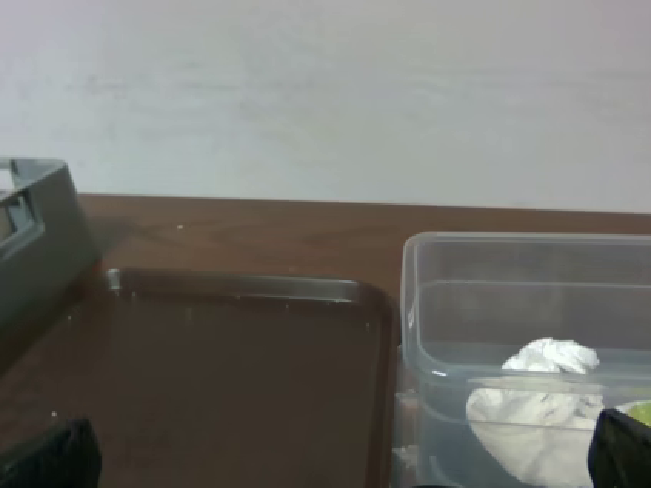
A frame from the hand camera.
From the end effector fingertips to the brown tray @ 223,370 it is 27.8 centimeters.
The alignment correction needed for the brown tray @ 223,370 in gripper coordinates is 8.1 centimeters to the left and 14.0 centimeters down.
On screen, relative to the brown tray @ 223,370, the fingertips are lower.
